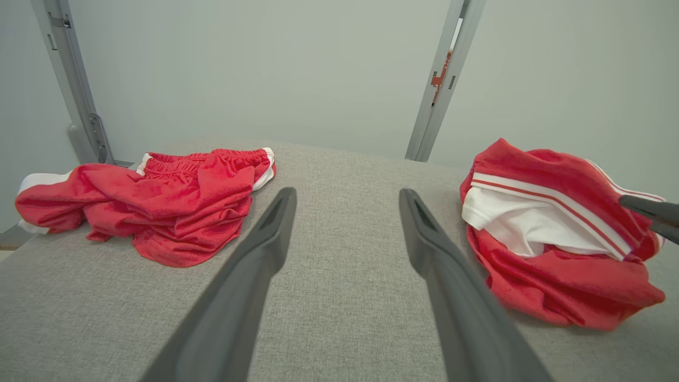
Query: Are the camera and the spot at (342, 122) separated by more than 0.31 meters? Yes or no?
Result: Yes
Query: Are the camera and the spot at (566, 101) separated by more than 1.3 meters? Yes or no?
Result: No
Query: Are the camera and the spot at (321, 267) separated by more than 0.2 meters? Yes or no?
Result: Yes
Query: Are the camera and the spot at (431, 179) separated by more than 0.6 meters? Yes or no?
Result: No
Query: Are the camera and the spot at (298, 167) separated by more than 0.21 meters? Yes or no?
Result: Yes
